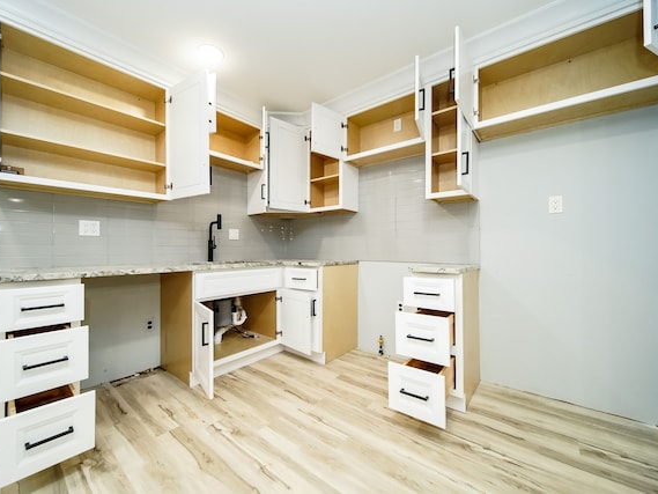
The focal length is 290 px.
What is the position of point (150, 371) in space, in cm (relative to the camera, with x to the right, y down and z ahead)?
(-140, 98, 218)

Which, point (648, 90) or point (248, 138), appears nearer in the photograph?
point (648, 90)

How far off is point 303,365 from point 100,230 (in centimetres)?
184

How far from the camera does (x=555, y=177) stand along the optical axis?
6.25ft

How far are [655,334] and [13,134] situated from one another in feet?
12.0

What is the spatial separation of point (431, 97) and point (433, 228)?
3.31ft

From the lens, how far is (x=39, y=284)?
121 centimetres

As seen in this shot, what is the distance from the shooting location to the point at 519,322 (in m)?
2.01

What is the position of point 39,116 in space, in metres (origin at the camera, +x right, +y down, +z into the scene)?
(-1.82, -0.82, 1.70)

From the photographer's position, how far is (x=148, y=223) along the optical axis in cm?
219

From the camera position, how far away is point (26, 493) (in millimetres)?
1085

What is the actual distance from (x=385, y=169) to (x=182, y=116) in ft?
5.68

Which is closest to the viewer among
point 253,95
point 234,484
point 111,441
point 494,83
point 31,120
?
point 234,484

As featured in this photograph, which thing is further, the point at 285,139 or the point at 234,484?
the point at 285,139

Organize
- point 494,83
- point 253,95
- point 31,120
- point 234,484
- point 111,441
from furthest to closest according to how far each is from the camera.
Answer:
point 253,95
point 494,83
point 31,120
point 111,441
point 234,484

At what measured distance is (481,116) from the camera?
7.09 ft

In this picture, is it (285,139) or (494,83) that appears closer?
(494,83)

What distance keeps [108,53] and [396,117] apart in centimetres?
225

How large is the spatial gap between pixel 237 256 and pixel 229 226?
1.02ft

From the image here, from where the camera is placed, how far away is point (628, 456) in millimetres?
1404

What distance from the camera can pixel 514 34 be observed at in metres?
1.89

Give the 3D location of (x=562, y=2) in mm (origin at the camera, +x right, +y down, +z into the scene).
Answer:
(1347, -1416, 1729)

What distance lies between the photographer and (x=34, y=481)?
115cm
